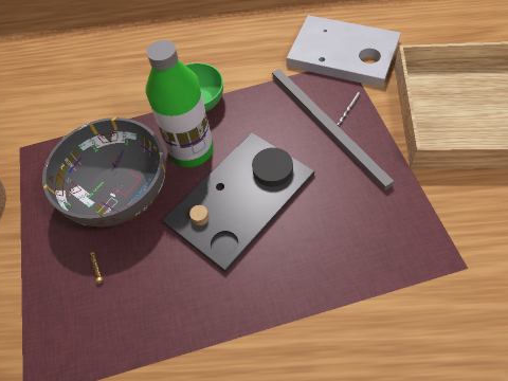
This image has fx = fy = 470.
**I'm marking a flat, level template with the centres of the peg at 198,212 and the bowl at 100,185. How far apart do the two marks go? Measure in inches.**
4.6

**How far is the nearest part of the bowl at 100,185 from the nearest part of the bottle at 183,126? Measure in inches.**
0.3

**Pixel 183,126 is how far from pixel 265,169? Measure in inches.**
4.3

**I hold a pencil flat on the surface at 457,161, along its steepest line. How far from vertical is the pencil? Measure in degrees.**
0

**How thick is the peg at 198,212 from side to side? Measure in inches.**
0.8

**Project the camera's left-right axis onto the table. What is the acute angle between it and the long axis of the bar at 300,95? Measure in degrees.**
57

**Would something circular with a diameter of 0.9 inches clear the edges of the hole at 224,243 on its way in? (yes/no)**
yes

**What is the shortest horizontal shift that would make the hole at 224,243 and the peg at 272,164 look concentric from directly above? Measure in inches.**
4.4

